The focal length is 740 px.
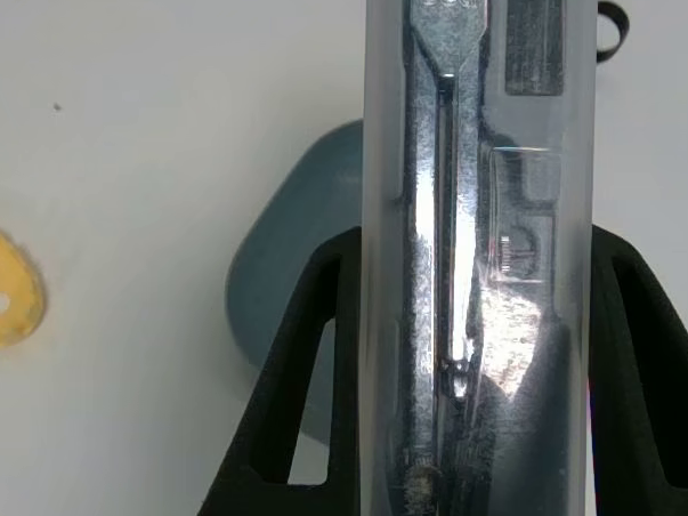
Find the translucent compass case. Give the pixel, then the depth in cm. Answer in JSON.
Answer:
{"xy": [476, 249], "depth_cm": 10.5}

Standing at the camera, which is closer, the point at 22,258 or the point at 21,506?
the point at 21,506

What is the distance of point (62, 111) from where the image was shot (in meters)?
0.34

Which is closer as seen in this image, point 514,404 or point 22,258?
point 514,404

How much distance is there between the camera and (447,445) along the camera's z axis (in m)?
0.10

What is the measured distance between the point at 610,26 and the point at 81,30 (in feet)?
0.86

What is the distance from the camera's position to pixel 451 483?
105 mm

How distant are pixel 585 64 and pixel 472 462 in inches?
2.38

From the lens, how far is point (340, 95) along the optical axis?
13.90 inches

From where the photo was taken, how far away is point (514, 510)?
0.10 metres

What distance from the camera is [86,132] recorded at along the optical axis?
0.34 metres

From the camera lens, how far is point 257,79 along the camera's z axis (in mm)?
354

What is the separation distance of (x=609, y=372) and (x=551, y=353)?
0.048 feet

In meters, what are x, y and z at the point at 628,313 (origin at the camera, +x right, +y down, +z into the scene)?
(0.040, 0.008, 0.100)

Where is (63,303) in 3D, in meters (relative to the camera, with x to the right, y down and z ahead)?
(-0.111, 0.018, 0.303)

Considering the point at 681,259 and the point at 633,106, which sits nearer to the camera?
the point at 681,259

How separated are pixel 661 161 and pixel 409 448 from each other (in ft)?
0.95

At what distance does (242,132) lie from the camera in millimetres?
342
